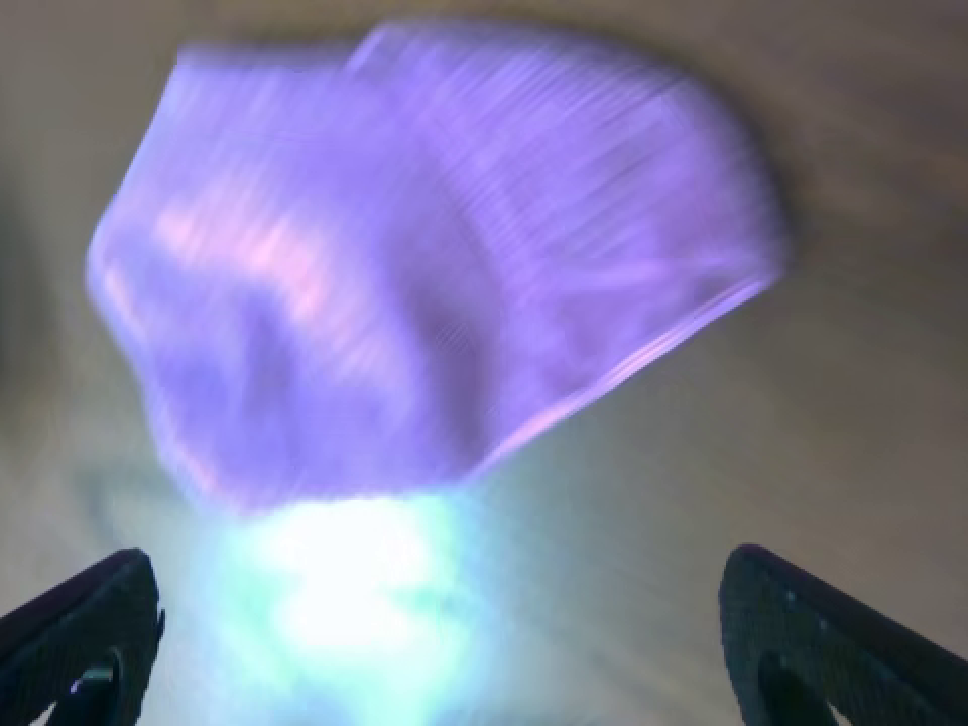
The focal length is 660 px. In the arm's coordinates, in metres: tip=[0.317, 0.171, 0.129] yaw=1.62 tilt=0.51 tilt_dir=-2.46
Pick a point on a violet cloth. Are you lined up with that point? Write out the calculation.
Violet cloth: at (438, 218)
Where the gripper would land: (557, 450)
Error right in the image ≈ -0.042 m
Error up in the image ≈ 0.082 m
Image right, in the arm's axes = (cos(yaw), sin(yaw)) = (cos(1.62), sin(1.62)) = (-0.049, 0.999)
Image up, in the arm's axes = (-sin(yaw), cos(yaw)) = (-0.999, -0.049)
Move = error right × image right + error up × image up = -0.042 × (-0.049, 0.999) + 0.082 × (-0.999, -0.049) = (-0.080, -0.046) m
New position = tip + move = (0.317, 0.171) + (-0.080, -0.046) = (0.237, 0.125) m
Distance to move = √((-0.080)² + (-0.046)²) = 0.092 m
Lined up (within 0.02 m)? 0.092 ≥ 0.02, so no
